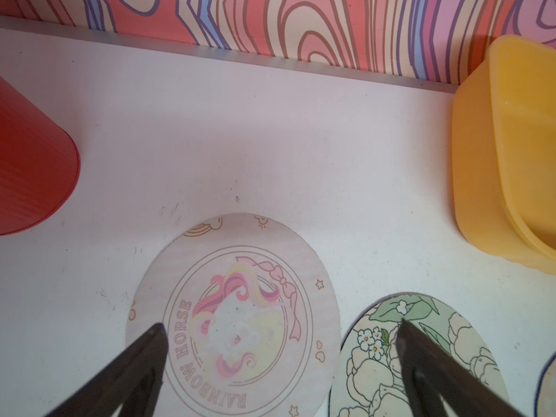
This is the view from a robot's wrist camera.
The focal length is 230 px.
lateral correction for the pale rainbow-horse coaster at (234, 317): Left
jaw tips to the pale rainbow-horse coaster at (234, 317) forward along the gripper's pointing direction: 7.7 cm
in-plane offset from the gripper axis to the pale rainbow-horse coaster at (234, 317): Left by 3.8 cm, down by 8.3 cm
